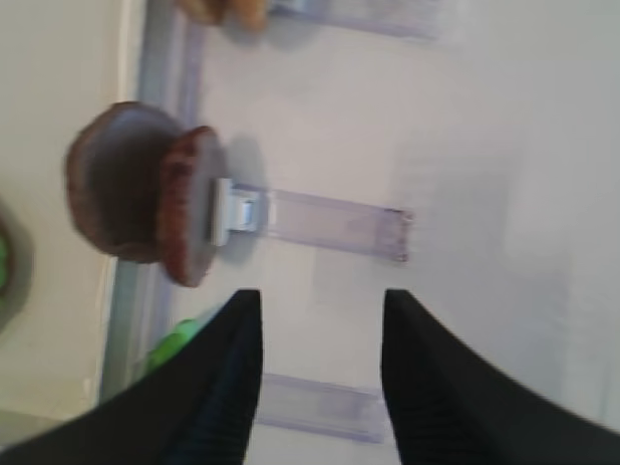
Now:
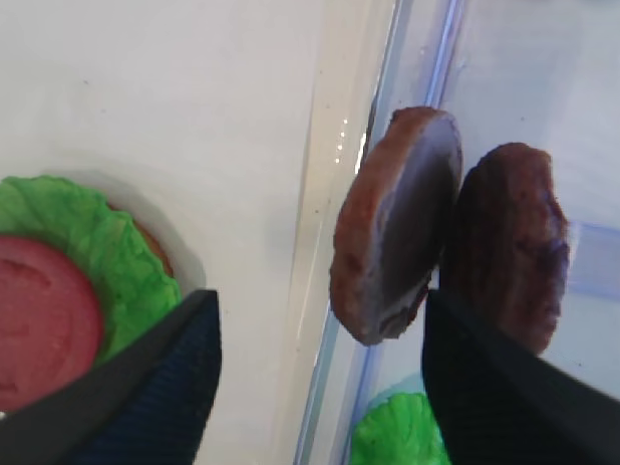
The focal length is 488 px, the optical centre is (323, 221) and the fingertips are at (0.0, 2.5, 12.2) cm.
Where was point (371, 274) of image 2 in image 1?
[82, 193]
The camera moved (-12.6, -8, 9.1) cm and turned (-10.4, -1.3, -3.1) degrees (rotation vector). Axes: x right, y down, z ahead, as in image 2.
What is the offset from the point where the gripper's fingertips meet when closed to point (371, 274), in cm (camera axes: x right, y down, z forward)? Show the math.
Same point in image 1: (82, 193)
Lens distortion: small
Corrected for the turn = (82, 193) rotated by (10.4, 1.3, 3.1) degrees = (93, 90)
Disparity in x = 93 - 371 = -278 px
Pixels from centre = 93 - 323 = -230 px
Depth = (focal length * move right - pixels from centre * move ahead) / disparity = (488 * (-12.6) - (-230) * 9.1) / (-278) = (-6148.8 - (-2093)) / (-278) = -4055.8 / (-278) = 14.6 cm
Right of the camera = (x - centre x) * depth / focal length = (371 - 323) * 14.6 / 488 = 1.4 cm
Down from the camera = (y - centre y) * depth / focal length = (274 - 221) * 14.6 / 488 = 1.6 cm
From the fingertips = (right, down, depth) - fingertips = (1.4, 1.6, 14.6) - (0.0, 2.5, 12.2) = (1.4, -0.9, 2.4) cm
Is that point where the fingertips would close? no
